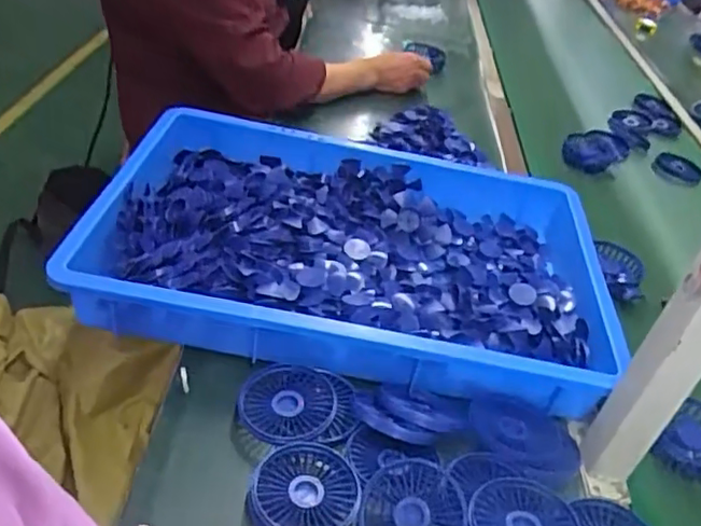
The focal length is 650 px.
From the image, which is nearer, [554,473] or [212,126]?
[554,473]

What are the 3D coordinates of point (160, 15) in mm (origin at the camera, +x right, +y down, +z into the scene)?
(-295, -384, 1019)

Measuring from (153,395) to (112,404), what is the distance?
2.91 inches

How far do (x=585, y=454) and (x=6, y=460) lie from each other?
0.502 metres

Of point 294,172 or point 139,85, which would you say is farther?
point 139,85

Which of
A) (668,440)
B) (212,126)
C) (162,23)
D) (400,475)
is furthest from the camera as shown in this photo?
(162,23)

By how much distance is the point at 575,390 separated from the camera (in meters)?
0.606

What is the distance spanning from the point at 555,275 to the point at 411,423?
12.41 inches

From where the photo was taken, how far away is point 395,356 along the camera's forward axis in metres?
0.610

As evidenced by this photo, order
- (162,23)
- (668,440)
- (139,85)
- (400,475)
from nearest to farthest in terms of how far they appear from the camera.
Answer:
1. (400,475)
2. (668,440)
3. (162,23)
4. (139,85)

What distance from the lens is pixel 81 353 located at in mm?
1161

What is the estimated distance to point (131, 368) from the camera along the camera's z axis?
1.162m

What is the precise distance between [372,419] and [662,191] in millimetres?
766

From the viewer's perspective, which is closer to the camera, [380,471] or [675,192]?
[380,471]

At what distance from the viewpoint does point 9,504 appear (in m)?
0.269

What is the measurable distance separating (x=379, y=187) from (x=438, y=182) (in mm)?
81

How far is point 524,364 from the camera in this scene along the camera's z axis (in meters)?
0.603

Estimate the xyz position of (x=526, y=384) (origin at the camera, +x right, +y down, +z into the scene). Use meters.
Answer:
(0.165, 0.114, 0.613)

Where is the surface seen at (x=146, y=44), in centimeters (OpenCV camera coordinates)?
(-34.2, -36.7, 110.3)

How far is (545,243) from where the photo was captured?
0.845 m

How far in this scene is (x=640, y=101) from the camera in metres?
1.323

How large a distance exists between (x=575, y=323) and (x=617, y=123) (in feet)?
2.156

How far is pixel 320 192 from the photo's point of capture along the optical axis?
814 mm
